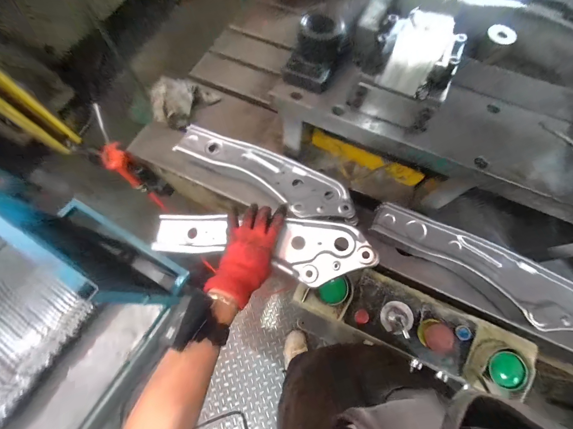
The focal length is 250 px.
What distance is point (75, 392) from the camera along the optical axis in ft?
2.81

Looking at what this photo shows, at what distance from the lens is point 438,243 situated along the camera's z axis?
53.0 cm

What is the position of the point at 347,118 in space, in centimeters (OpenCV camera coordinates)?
(10.5, -16.6, 42.5)

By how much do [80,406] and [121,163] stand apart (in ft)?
2.89

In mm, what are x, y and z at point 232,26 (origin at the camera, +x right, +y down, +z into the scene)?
(-185, -648, 854)

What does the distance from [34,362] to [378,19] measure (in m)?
1.30

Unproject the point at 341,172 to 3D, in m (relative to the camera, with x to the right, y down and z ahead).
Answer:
(0.136, -0.103, 0.608)

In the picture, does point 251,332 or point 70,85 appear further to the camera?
point 70,85

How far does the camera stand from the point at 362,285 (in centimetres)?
56.7

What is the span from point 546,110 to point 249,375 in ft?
4.35

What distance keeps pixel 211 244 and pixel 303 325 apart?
3.014 ft

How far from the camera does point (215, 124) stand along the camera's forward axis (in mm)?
743

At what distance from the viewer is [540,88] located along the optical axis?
1.320ft

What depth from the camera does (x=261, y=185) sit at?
56.6 cm

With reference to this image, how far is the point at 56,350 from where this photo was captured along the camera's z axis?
817 millimetres

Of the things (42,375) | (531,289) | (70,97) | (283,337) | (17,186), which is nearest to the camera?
(531,289)

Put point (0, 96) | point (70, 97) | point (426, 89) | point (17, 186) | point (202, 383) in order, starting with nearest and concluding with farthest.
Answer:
point (202, 383) → point (426, 89) → point (0, 96) → point (17, 186) → point (70, 97)

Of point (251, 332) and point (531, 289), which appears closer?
point (531, 289)

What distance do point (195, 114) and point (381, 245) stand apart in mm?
621

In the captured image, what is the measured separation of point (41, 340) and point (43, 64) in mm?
2223

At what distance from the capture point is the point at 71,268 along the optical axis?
1.908ft

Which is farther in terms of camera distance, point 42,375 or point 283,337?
point 283,337

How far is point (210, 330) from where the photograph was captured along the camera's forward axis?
330 millimetres
